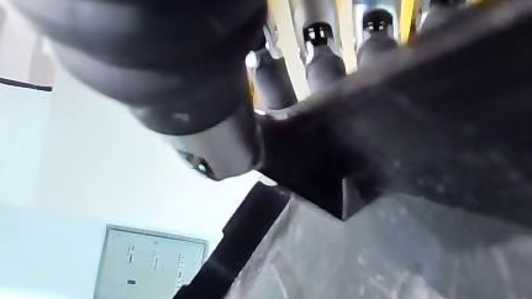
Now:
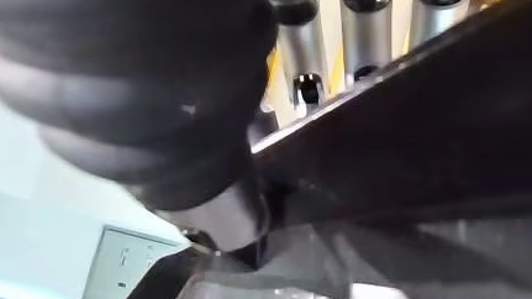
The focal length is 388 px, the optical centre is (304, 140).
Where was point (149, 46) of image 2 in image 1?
on the gripper
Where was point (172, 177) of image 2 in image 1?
on the gripper
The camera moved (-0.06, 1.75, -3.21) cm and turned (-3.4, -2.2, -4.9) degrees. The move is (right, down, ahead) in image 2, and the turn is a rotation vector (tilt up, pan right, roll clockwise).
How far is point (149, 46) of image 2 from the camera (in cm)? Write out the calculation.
Same point in image 1: it moves with the camera, so can't triangulate
Depth ≈ 5.6 cm
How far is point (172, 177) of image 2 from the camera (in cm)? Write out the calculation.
Same point in image 1: it moves with the camera, so can't triangulate
Depth ≈ 7.3 cm
